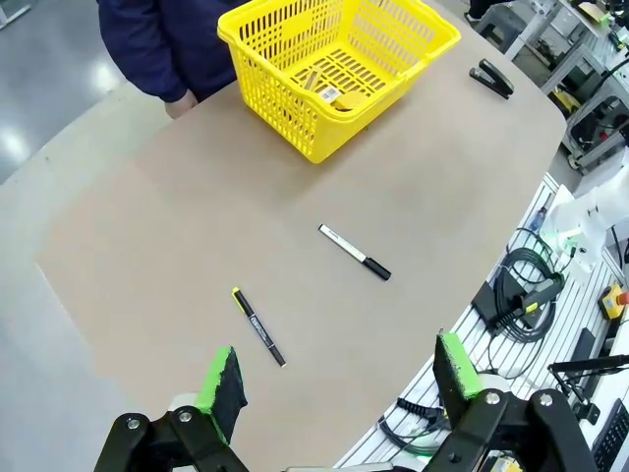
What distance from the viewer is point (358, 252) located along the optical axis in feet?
1.832

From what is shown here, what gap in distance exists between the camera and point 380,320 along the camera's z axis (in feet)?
1.766

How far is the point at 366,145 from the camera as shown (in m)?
0.633

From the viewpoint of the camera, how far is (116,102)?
5.116ft

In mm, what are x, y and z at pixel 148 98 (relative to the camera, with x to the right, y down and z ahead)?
(-852, -726, 1595)

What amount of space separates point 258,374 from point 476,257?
1.394 ft

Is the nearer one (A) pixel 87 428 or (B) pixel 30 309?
(A) pixel 87 428

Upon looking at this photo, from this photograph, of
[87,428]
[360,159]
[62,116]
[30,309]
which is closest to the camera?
[360,159]

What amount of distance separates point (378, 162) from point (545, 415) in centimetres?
58.3

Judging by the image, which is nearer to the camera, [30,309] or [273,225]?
[273,225]

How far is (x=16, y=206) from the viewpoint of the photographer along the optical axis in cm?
130.5

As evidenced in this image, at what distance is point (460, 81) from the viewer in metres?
0.746

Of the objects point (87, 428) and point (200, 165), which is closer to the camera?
point (200, 165)

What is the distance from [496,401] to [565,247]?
95.1cm

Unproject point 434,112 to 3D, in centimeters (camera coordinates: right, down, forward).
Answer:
(25.5, -27.0, 69.3)

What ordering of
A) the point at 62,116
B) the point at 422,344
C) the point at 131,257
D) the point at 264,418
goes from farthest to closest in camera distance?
the point at 62,116 → the point at 422,344 → the point at 131,257 → the point at 264,418

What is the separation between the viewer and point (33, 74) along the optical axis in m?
1.543

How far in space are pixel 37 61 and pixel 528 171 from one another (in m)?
2.634

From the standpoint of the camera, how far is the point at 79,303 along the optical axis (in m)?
0.465

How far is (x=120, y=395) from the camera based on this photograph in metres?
1.176

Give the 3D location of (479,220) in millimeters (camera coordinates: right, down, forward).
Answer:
(313, -37, 629)

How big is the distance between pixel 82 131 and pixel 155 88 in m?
1.191

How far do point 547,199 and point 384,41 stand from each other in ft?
2.123
